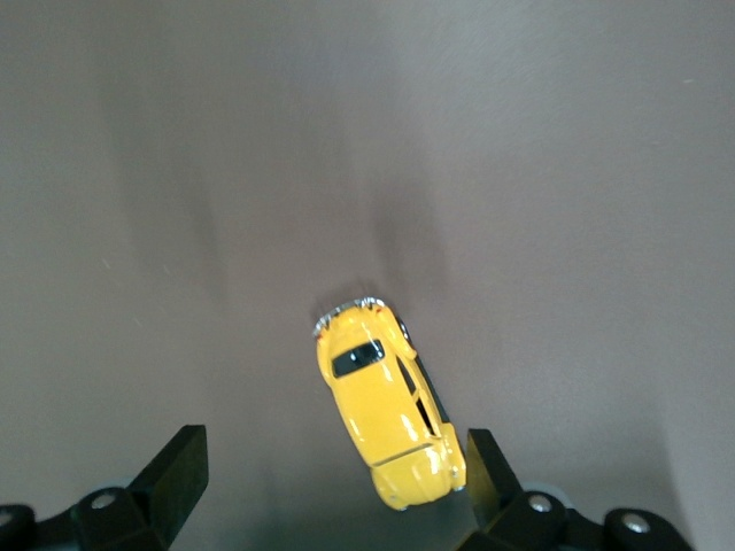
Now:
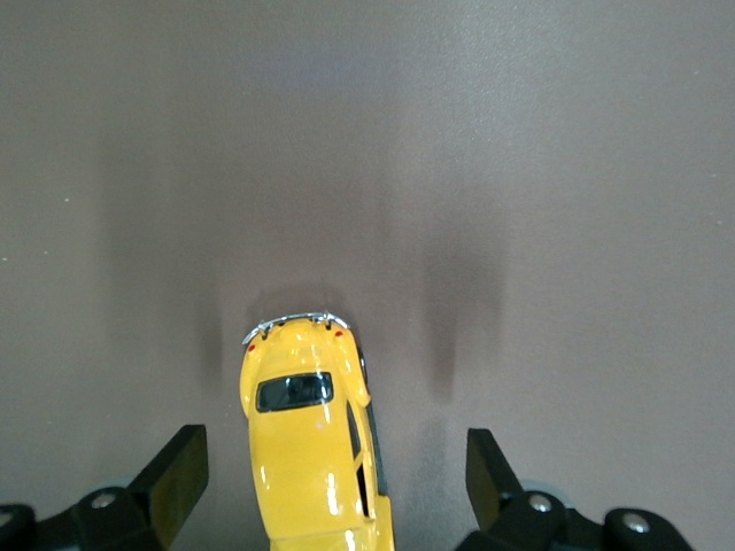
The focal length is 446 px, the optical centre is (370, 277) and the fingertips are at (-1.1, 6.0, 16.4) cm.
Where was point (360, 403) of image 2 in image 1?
[408, 357]
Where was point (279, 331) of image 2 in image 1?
[336, 320]
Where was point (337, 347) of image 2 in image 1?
[380, 320]
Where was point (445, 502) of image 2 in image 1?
[496, 419]
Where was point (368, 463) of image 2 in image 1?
[425, 397]
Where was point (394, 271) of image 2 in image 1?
[409, 254]
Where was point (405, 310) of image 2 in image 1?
[426, 281]
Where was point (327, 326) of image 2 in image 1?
[369, 307]
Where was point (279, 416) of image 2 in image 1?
[351, 378]
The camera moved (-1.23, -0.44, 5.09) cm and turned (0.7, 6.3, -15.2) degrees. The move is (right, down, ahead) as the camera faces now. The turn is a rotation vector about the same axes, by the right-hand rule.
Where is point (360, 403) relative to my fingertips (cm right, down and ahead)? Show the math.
Same point in image 1: (408, 357)
Lens distortion: small
Without the rotation = (408, 357) rotated by (-0.7, -6.3, 15.2) degrees = (336, 363)
Disparity in y = 363 - 403 = -40 px
Pixels from centre = 363 - 277 = 86 px
Depth = (focal length × move down - pixels from centre × move ahead) / disparity = (446 × (-0.44) - 86 × 5.09) / (-40) = (-196.24 - 437.74) / (-40) = -633.98 / (-40) = 15.8 cm
Right of the camera = (x - centre x) × depth / focal length = (360 - 370) × 15.8 / 446 = -0.4 cm
Down from the camera = (y - centre y) × depth / focal length = (403 - 277) × 15.8 / 446 = 4.5 cm
From the fingertips = (right, down, depth) - fingertips = (-0.4, 4.5, 15.8) - (-1.1, 6.0, 16.4) = (0.7, -1.5, -0.6) cm
Between the fingers? maybe
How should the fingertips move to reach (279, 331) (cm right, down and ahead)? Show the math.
Same point in image 1: (336, 320)
Lens distortion: small
Without the rotation = (336, 320) rotated by (-0.7, -6.3, 15.2) degrees = (275, 309)
Disparity in y = 309 - 331 = -22 px
Pixels from centre = 309 - 277 = 32 px
Depth = (focal length × move down - pixels from centre × move ahead) / disparity = (446 × (-0.44) - 32 × 5.09) / (-22) = (-196.24 - 162.88) / (-22) = -359.12 / (-22) = 16.3 cm
Right of the camera = (x - centre x) × depth / focal length = (279 - 370) × 16.3 / 446 = -3.3 cm
Down from the camera = (y - centre y) × depth / focal length = (331 - 277) × 16.3 / 446 = 2.0 cm
From the fingertips = (right, down, depth) - fingertips = (-3.3, 2.0, 16.3) - (-1.1, 6.0, 16.4) = (-2.2, -4.0, -0.1) cm
Between the fingers? no
